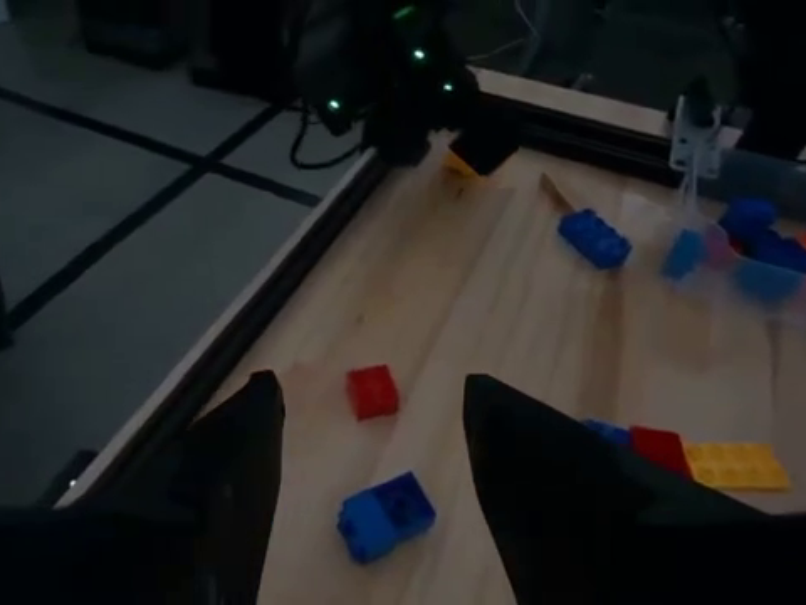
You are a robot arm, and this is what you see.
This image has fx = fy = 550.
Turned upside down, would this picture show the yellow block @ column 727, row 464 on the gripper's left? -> yes
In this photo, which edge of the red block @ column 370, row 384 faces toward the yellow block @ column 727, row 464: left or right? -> right
